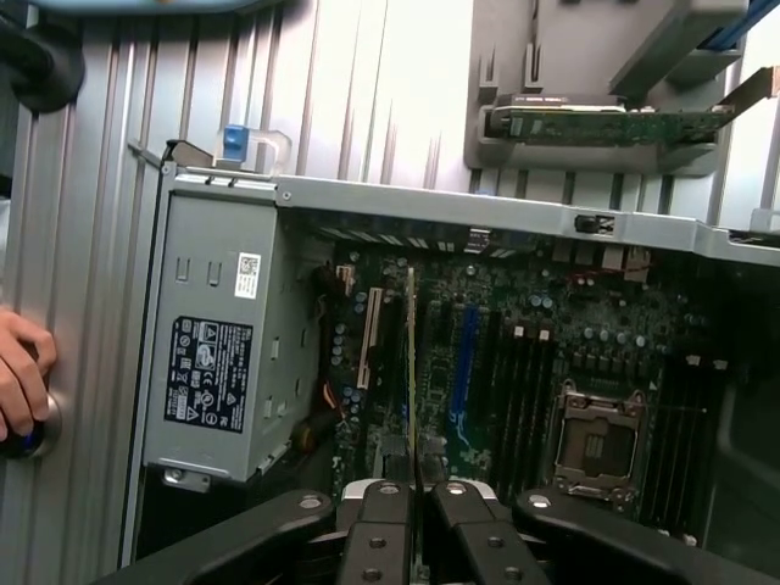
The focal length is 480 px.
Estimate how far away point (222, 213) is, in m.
0.28
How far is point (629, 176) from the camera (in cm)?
40.5
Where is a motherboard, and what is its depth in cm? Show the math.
Location: (569, 368)
Opposite edges: (330, 354), (718, 396)
Size in pixels = sqrt((718 - 330)^2 + (396 - 354)^2) = 390 px
Physical size: about 31.8 cm
Depth = focal length * physical size / size in pixels = 480 * 31.8 / 390 = 39.1 cm
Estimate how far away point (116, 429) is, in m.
0.47
